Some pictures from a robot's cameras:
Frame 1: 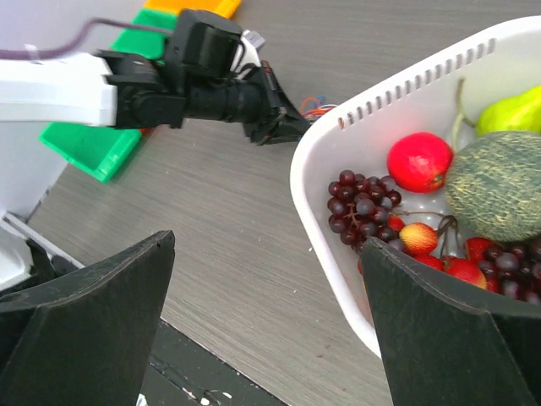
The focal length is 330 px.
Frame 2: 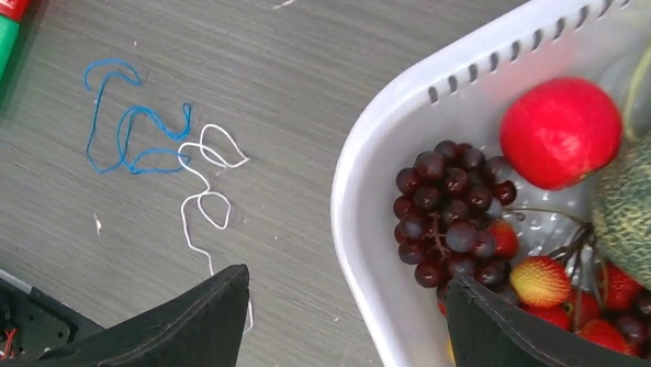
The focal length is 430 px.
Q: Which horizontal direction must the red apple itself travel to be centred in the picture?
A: left
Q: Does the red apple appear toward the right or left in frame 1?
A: right
